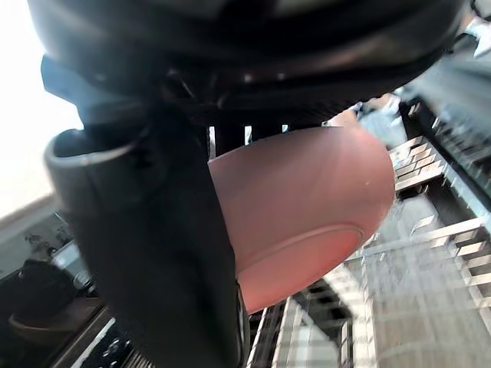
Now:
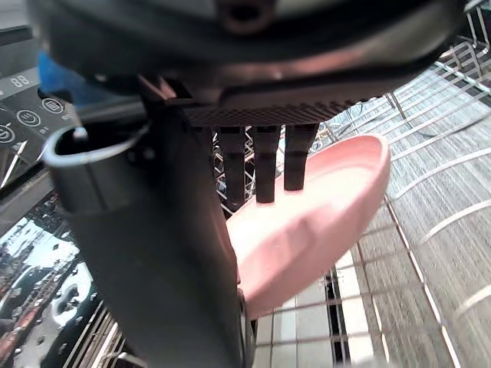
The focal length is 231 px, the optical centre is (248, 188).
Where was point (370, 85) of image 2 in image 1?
on the gripper
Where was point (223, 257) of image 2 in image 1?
on the gripper
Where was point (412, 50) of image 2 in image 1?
on the gripper
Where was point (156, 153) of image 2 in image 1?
on the gripper
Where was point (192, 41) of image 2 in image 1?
on the gripper
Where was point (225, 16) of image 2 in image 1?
on the gripper
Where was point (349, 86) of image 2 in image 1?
on the gripper
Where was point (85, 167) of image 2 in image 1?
on the gripper
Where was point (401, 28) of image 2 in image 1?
on the gripper
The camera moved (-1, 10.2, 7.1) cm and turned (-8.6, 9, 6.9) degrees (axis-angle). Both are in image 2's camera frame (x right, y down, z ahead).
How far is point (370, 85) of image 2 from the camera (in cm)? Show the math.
Same point in image 1: it moves with the camera, so can't triangulate
Depth ≈ 6.1 cm
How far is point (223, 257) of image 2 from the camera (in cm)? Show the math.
Same point in image 1: it moves with the camera, so can't triangulate
Depth ≈ 7.2 cm
